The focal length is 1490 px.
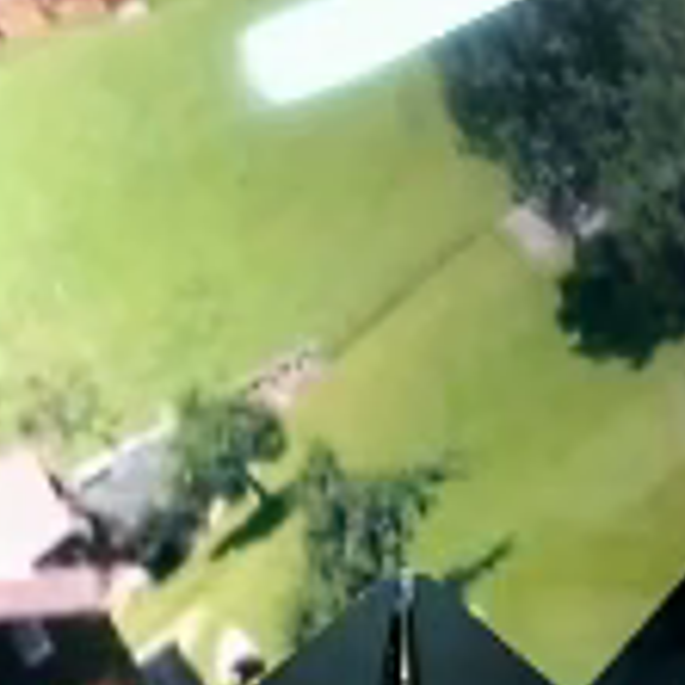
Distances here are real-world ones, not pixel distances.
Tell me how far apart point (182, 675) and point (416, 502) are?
0.453 ft

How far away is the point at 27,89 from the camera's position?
1.750 ft

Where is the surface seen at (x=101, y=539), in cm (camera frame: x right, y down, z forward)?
(-8.2, 6.7, 50.5)

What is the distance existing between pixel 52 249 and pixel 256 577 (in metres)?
0.14

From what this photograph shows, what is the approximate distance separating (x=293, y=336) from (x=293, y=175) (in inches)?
2.71

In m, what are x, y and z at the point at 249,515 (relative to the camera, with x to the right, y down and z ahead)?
(-0.034, 0.064, 0.549)

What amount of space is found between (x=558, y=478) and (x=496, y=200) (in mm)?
132

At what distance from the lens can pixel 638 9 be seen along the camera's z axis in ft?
2.66

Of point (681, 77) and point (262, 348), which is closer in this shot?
point (262, 348)

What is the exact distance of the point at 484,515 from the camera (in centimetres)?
63.3

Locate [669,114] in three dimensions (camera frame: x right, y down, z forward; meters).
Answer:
(0.178, -0.124, 0.807)

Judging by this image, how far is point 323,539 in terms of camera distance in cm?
57.0

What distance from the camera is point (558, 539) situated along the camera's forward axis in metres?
0.66

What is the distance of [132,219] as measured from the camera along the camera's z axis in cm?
54.8

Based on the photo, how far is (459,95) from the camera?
69.1 cm

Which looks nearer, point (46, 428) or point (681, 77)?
point (46, 428)

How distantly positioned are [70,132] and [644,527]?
33.6cm

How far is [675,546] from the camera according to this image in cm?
71.8

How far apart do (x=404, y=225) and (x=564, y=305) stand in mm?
105

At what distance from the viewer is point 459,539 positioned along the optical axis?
2.033ft
